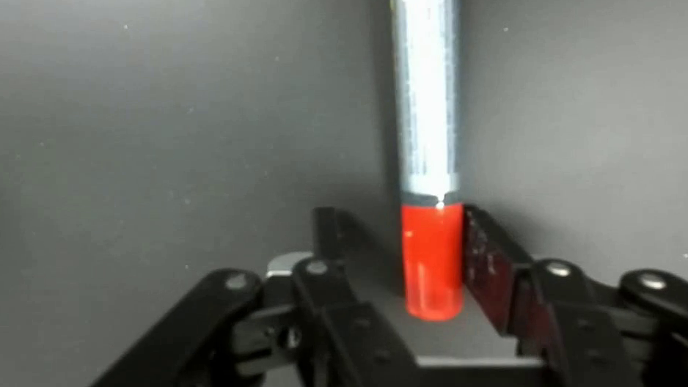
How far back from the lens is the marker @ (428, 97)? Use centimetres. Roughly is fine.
15 centimetres.

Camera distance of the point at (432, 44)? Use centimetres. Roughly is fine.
15 centimetres.

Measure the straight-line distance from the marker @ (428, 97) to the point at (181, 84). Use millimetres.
79 millimetres.

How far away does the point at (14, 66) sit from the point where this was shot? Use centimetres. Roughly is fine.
17 centimetres.

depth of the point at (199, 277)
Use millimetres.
183 millimetres.

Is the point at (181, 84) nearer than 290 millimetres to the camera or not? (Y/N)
Y.

